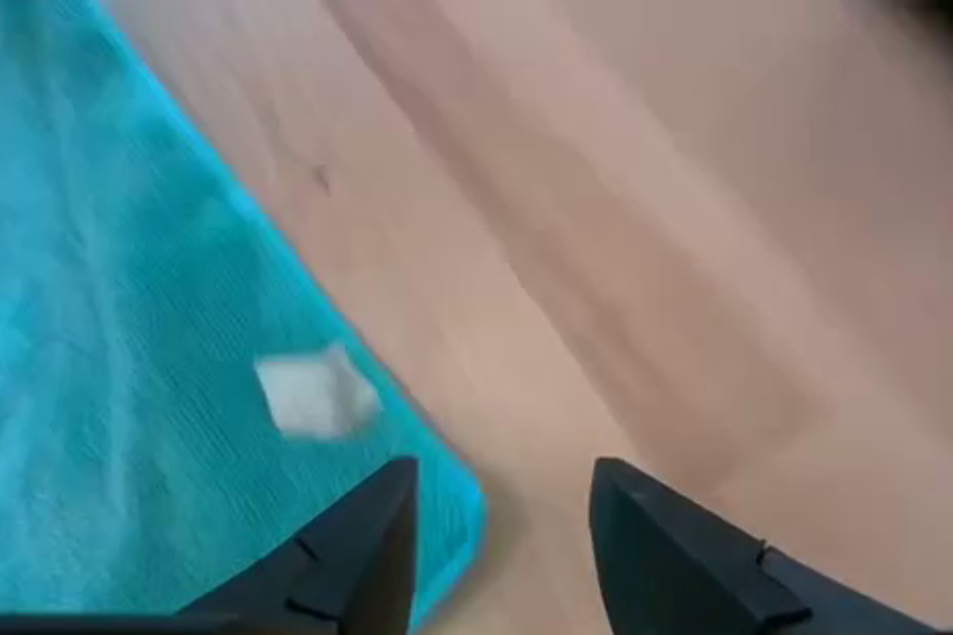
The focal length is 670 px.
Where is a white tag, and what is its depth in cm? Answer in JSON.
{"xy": [317, 391], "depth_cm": 18.3}
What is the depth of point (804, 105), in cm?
14.0
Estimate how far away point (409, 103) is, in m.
0.183
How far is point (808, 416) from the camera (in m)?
0.131
